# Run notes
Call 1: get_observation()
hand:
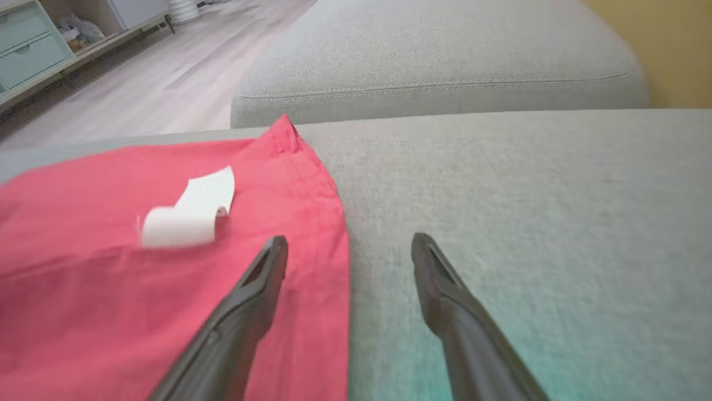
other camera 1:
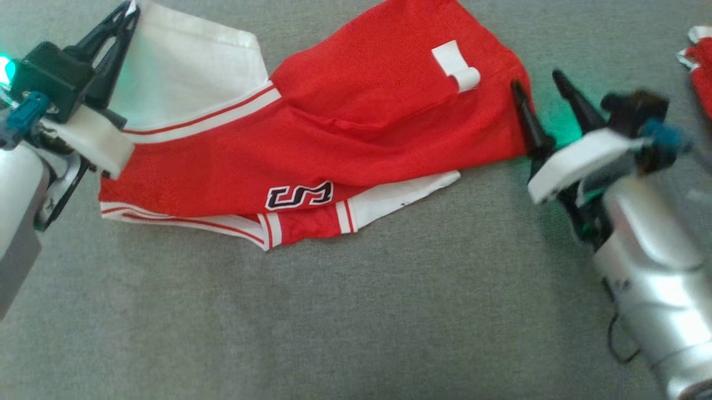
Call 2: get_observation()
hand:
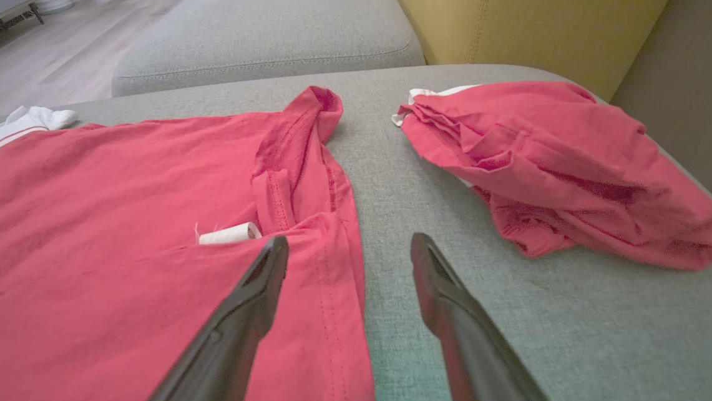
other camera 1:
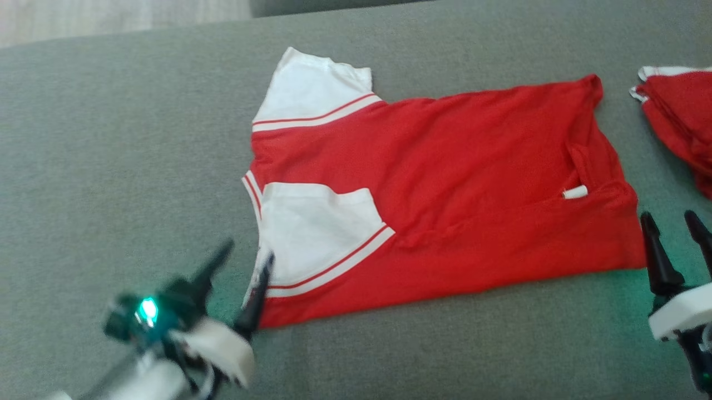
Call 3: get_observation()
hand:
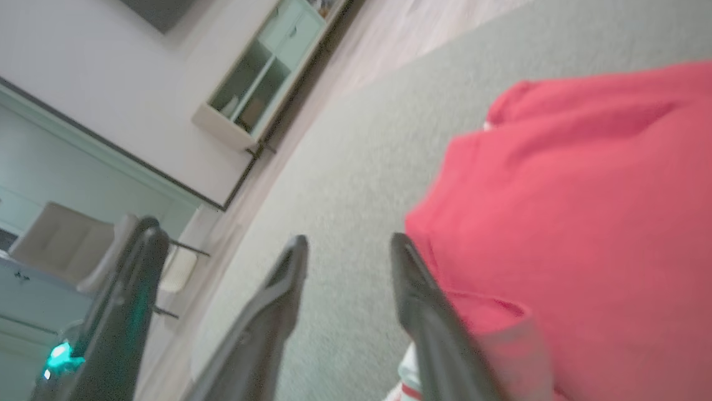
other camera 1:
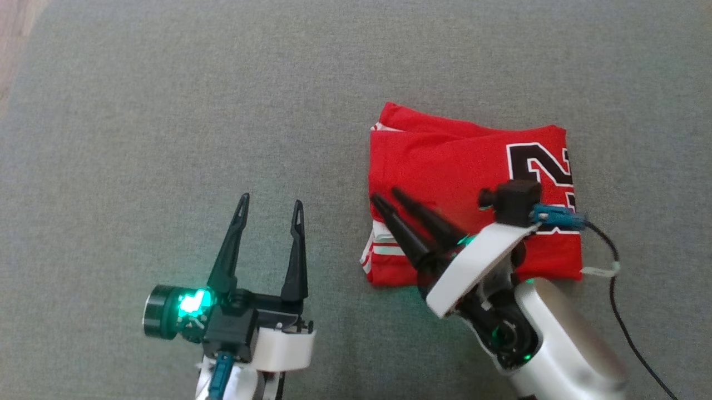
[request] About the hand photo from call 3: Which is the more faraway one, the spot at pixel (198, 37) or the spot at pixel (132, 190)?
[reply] The spot at pixel (132, 190)
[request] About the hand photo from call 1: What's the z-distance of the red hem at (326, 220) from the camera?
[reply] About 12.6 centimeters
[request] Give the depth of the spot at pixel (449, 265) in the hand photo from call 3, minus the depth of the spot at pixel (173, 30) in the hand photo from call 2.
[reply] -44.1 centimeters
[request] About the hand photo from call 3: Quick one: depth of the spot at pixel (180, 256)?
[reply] About 197.0 centimeters
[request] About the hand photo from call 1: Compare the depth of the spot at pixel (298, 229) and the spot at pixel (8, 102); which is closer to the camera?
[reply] The spot at pixel (298, 229)
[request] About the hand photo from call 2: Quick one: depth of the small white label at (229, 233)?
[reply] About 16.1 centimeters
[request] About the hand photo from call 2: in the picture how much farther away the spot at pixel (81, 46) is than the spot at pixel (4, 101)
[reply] About 42.6 centimeters
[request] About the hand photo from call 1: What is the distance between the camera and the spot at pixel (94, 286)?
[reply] About 10.6 centimeters
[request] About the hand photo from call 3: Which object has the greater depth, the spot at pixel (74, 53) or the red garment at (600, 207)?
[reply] The spot at pixel (74, 53)
